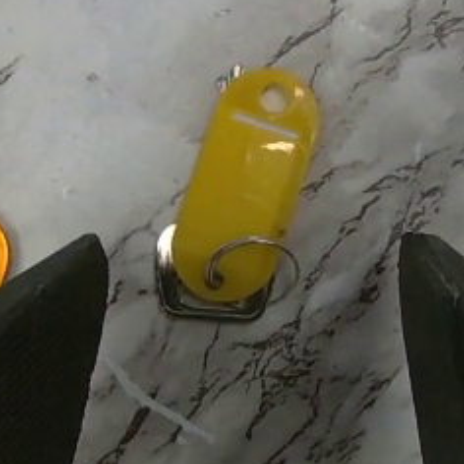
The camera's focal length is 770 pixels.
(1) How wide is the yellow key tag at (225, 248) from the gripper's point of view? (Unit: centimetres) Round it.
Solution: 2 cm
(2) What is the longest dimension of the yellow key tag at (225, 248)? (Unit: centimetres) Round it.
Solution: 5 cm
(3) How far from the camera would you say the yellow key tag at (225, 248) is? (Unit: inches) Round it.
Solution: 6 in
